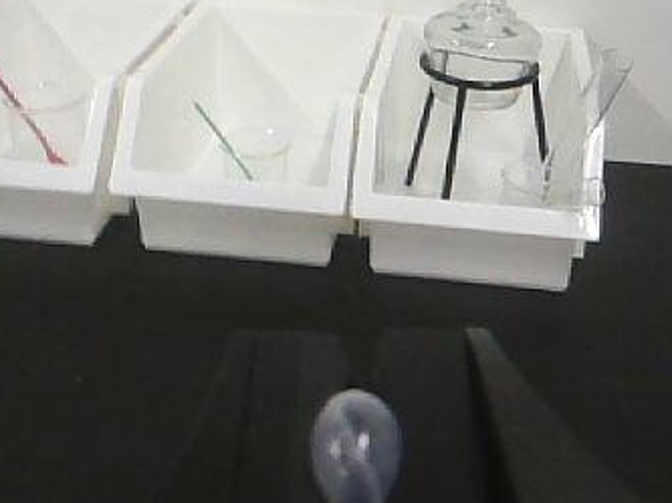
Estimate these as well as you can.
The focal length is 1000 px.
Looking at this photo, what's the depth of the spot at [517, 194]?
68.0 centimetres.
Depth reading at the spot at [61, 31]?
80.4 centimetres.
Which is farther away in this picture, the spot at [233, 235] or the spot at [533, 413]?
The spot at [233, 235].
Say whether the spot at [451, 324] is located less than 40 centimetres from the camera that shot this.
No.
